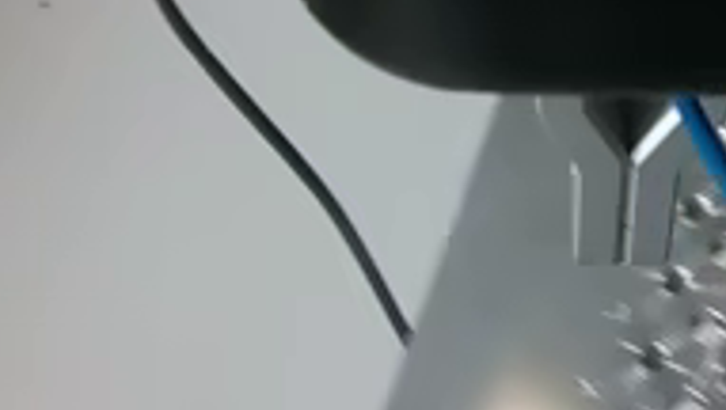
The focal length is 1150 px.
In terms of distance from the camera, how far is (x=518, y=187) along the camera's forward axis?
0.982ft

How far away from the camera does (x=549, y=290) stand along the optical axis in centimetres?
28.4

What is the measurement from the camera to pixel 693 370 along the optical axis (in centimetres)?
26.2

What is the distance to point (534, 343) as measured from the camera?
280mm

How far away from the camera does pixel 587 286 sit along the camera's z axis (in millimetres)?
281
